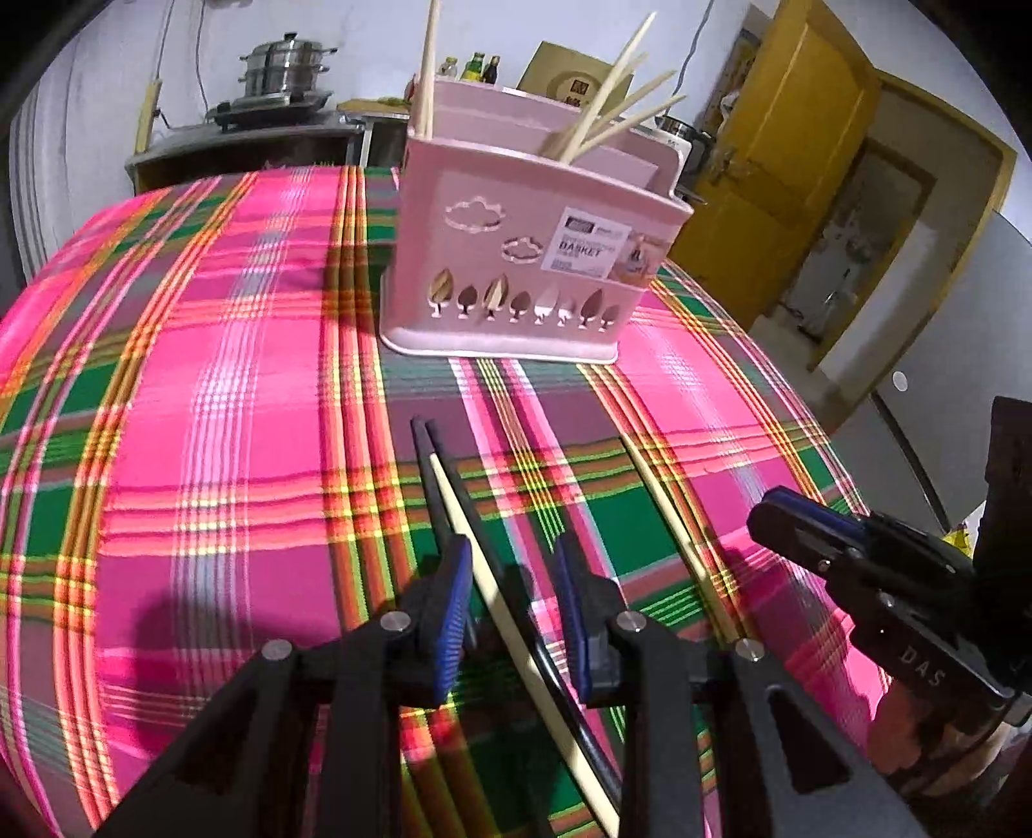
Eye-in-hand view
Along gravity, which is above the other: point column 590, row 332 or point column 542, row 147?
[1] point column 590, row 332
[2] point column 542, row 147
[2] point column 542, row 147
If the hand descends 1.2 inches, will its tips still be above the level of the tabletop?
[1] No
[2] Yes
[1] No
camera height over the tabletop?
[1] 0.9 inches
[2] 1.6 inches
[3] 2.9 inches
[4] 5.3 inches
[4] 5.3 inches
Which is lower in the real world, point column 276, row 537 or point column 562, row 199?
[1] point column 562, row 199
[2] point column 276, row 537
[2] point column 276, row 537
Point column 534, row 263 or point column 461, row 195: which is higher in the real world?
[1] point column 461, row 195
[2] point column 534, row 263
[1] point column 461, row 195
